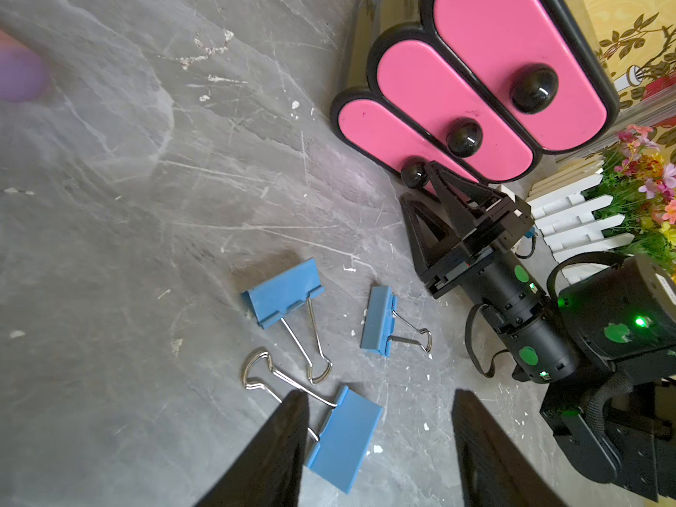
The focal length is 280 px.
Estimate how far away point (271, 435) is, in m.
0.072
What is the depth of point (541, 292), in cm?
24.2
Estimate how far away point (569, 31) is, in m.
0.179
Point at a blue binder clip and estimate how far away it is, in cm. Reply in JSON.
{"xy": [291, 289], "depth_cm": 19.3}
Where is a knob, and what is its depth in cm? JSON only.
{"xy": [533, 92], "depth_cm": 19.2}
